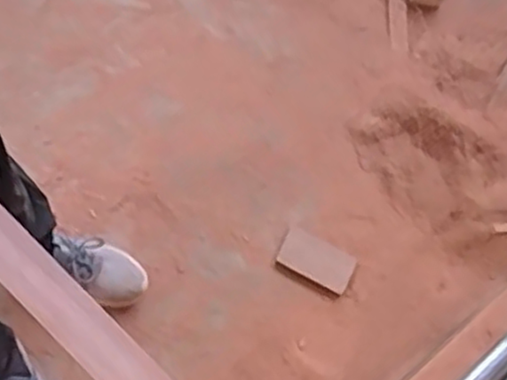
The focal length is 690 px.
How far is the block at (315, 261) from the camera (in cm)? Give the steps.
Edge pixels: (281, 242), (351, 279)
Physical size ≈ 15.6 cm
Apparent size = √((351 − 281)² + (279 − 242)²) = 79 px
Distance = focal length × physical size ÷ apparent size = 690 × 15.6 ÷ 79 = 136.3 cm
